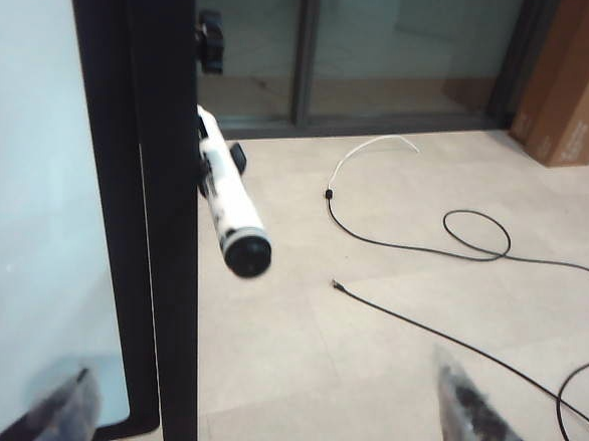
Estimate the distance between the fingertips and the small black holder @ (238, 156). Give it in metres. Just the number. 0.126
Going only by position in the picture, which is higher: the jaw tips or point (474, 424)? The jaw tips.
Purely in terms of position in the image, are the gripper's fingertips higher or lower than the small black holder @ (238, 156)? Lower.
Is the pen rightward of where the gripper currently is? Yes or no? No.
